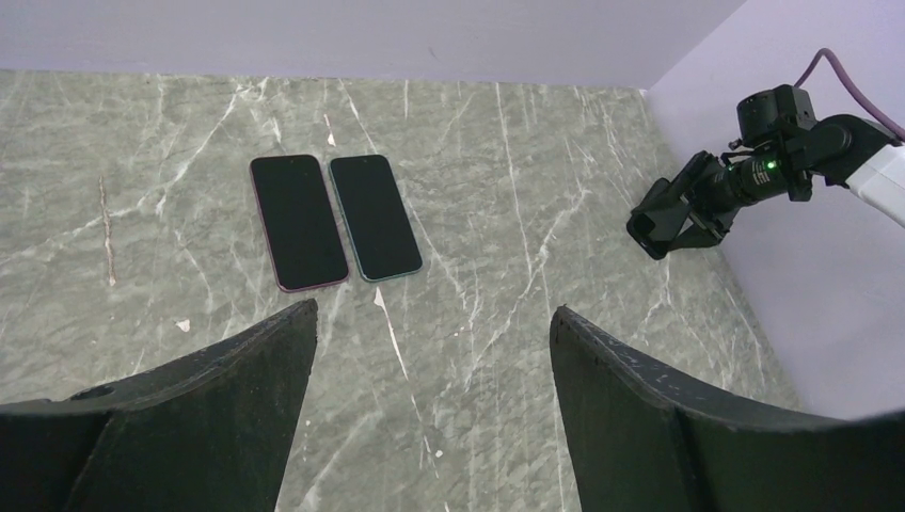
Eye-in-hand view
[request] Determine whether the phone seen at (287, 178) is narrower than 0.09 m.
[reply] yes
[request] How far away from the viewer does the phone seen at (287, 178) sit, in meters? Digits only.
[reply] 0.477
